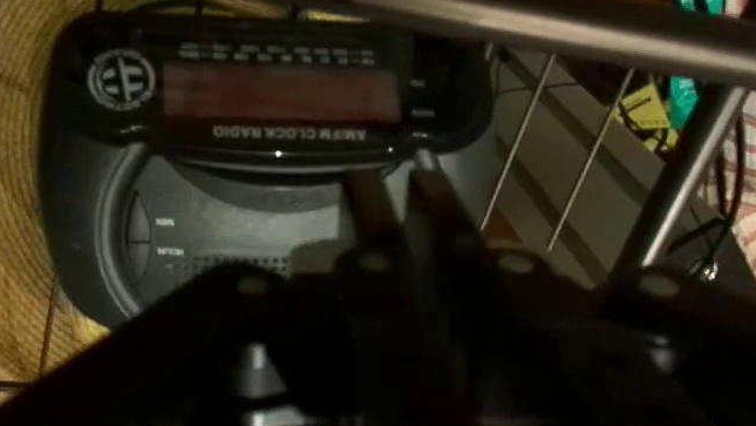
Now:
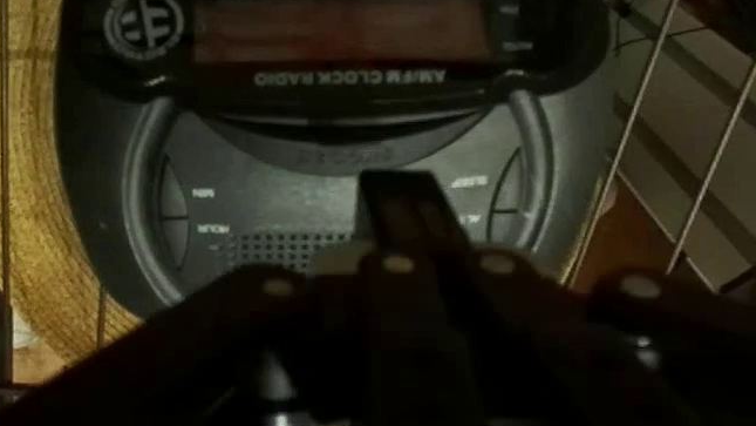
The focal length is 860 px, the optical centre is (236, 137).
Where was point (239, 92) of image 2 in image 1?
[200, 141]
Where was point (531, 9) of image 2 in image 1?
[433, 84]
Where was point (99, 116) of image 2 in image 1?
[80, 155]
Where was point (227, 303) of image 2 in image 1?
on the gripper
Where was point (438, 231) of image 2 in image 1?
on the gripper
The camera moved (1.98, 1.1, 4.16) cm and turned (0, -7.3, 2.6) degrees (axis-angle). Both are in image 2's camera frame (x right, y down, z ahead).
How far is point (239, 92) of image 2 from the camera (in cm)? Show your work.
Same point in image 1: (200, 141)
Lens distortion: small
Without the rotation = (200, 141) rotated by (0, 7.3, -2.6) degrees = (310, 140)
Disparity in x = 310 − 239 = 71 px
Pixels from centre = 310 − 236 = 74 px
Depth = (focal length × move right − pixels from centre × move ahead) / disparity = (860 × 1.98 − 74 × 4.16) / 71 = (1702.8 − 307.84) / 71 = 1394.96 / 71 = 19.6 cm
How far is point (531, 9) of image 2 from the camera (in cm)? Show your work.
Same point in image 1: (433, 84)
Lens distortion: small
Without the rotation = (433, 84) rotated by (0, 7.3, -2.6) degrees = (550, 70)
Disparity in y = 70 − 9 = 61 px
Pixels from centre = 70 − 137 = -67 px
Depth = (focal length × move down − pixels from centre × move ahead) / disparity = (860 × 1.1 − (-67) × 4.16) / 61 = (946 − (-278.72)) / 61 = 1224.72 / 61 = 20.1 cm
